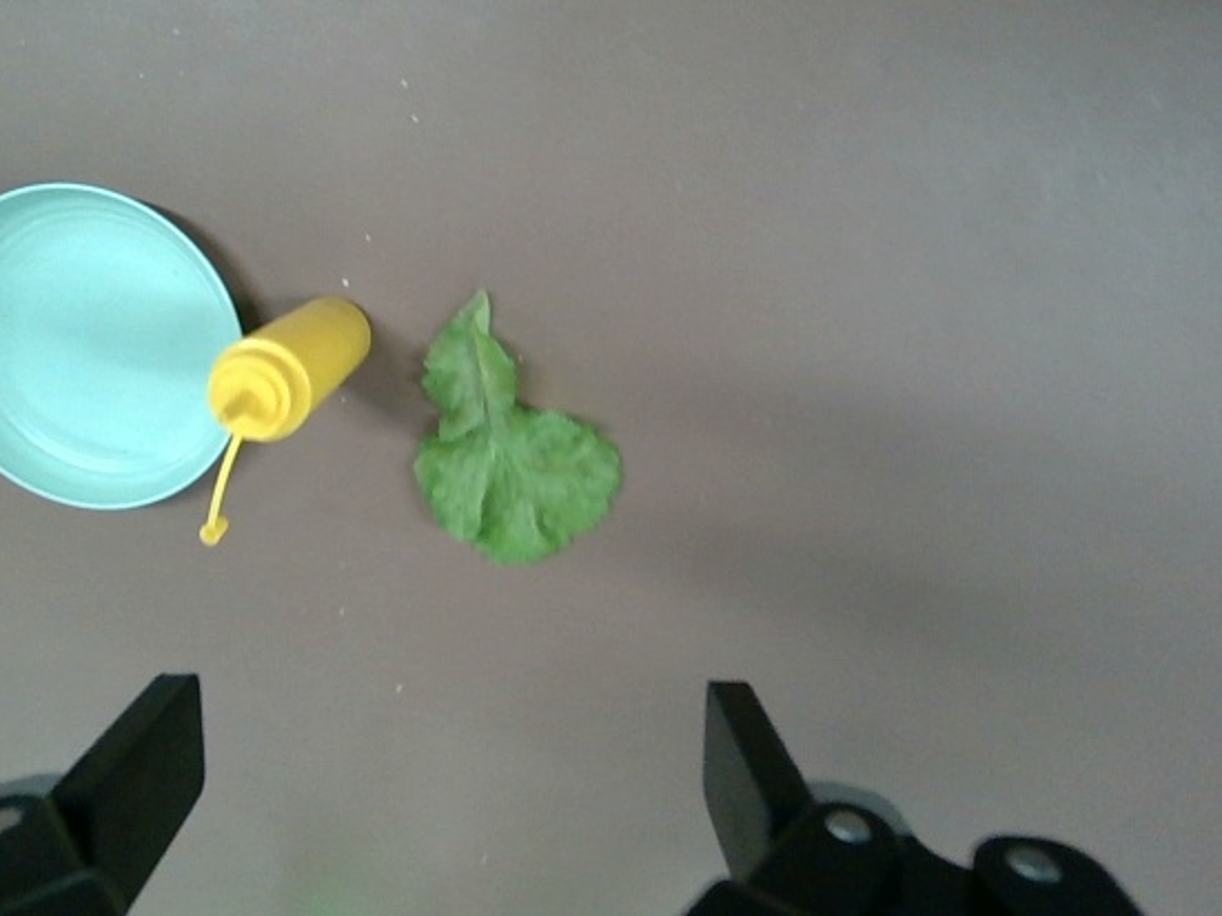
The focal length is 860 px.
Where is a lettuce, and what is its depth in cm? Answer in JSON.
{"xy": [508, 458], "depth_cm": 52.6}
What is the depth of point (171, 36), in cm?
48.4
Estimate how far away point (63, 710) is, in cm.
60.6
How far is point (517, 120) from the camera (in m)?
0.484
